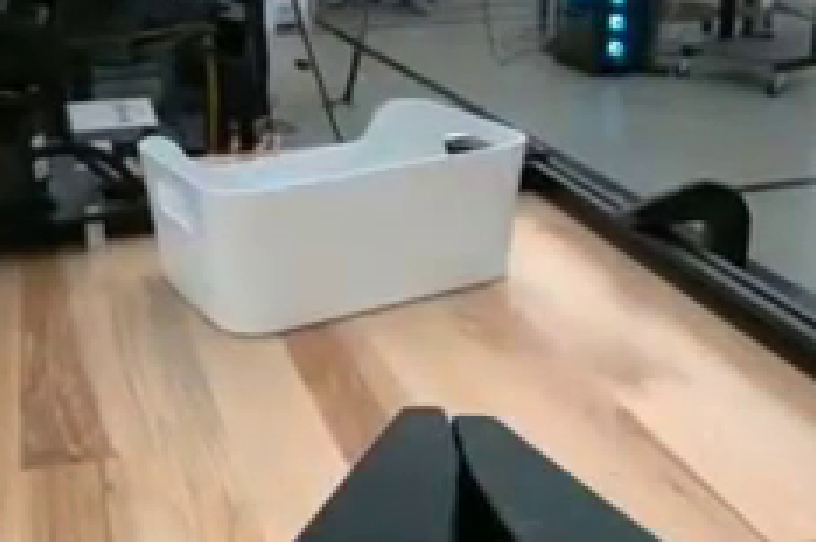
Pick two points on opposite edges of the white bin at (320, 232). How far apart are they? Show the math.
Actual size ~ 20.3 cm
Edges: (158, 245), (518, 187)
Size in the image = sqrt((518 - 158)**2 + (245 - 187)**2) = 365 px
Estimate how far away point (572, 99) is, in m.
4.653
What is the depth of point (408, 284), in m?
0.606
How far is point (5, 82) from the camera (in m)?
0.699
